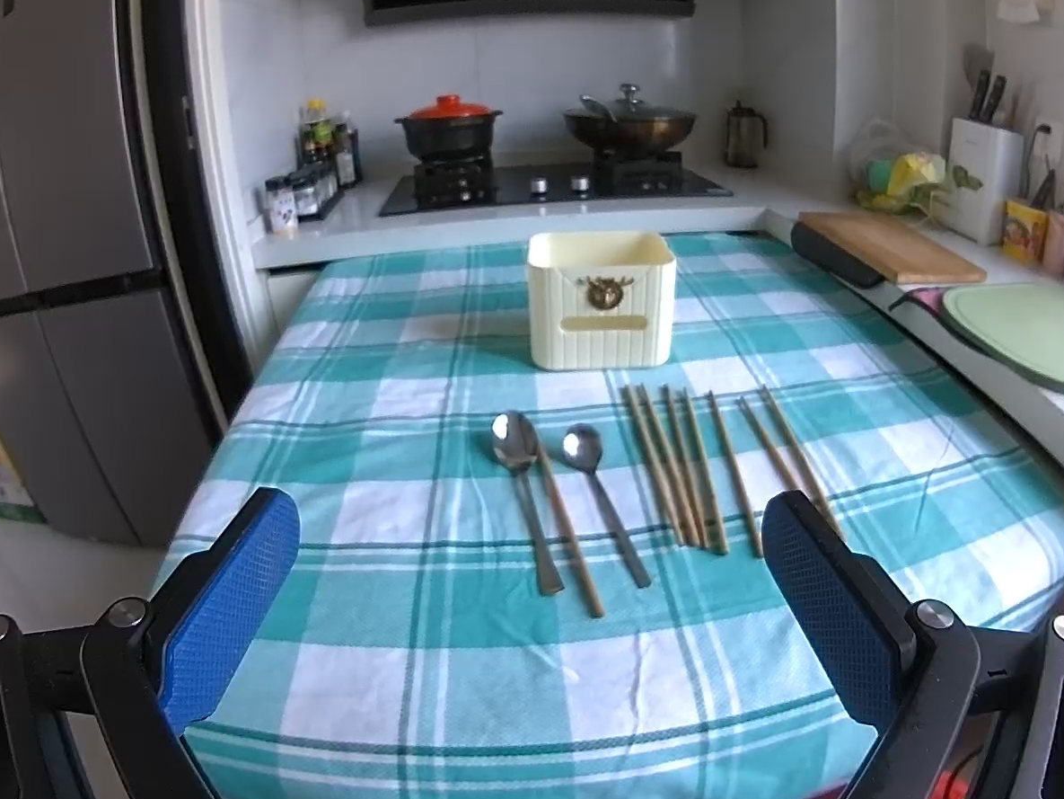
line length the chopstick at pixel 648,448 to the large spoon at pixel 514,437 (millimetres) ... 126
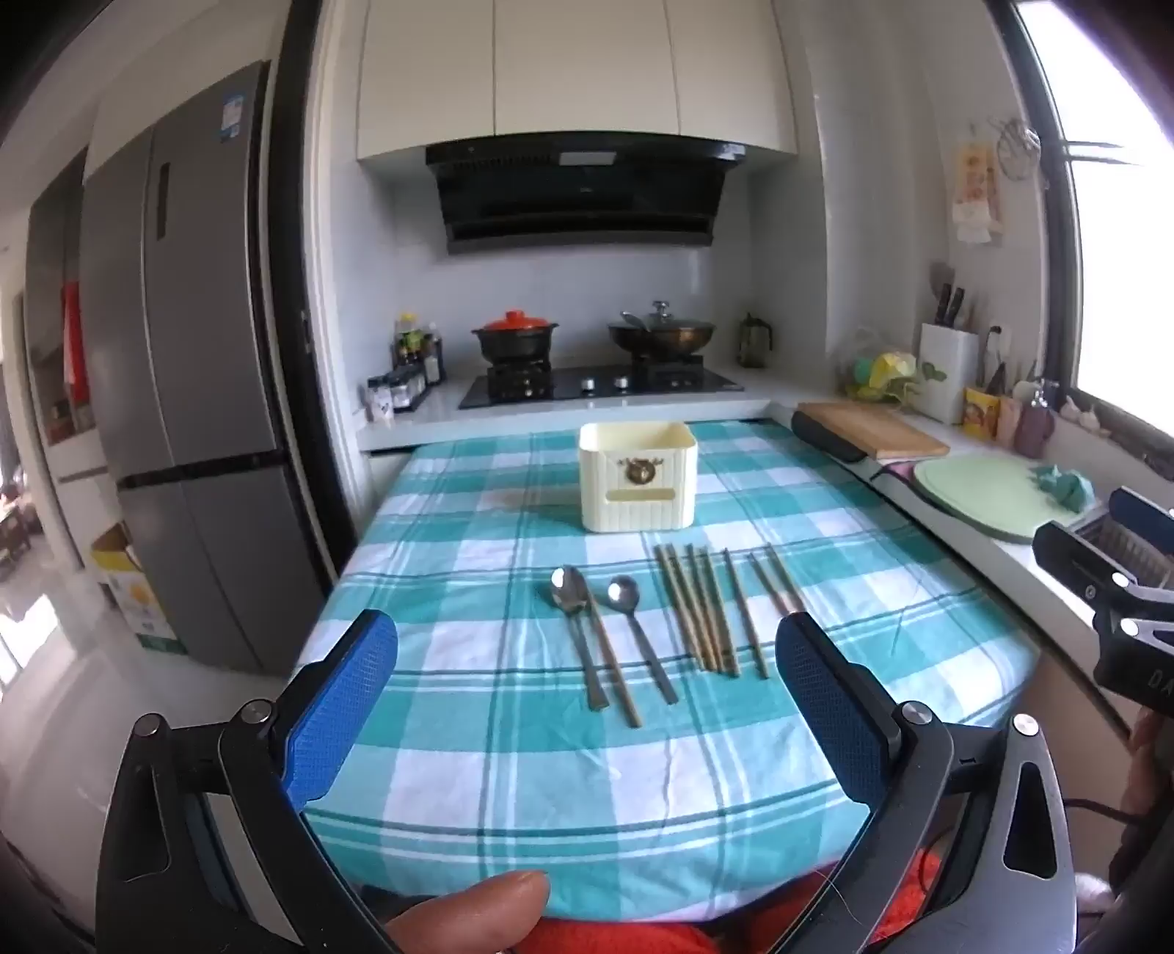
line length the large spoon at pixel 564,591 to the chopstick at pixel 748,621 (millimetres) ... 209
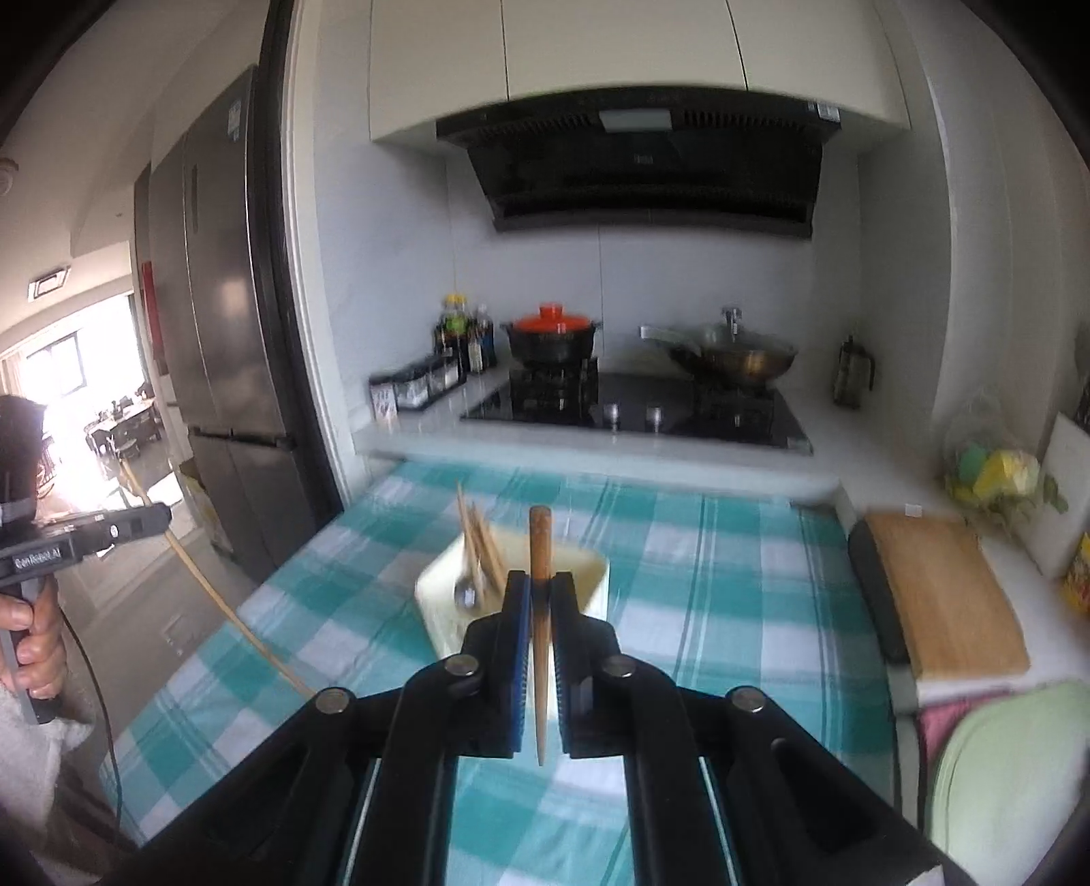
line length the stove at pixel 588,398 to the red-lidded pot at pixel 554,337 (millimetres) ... 173
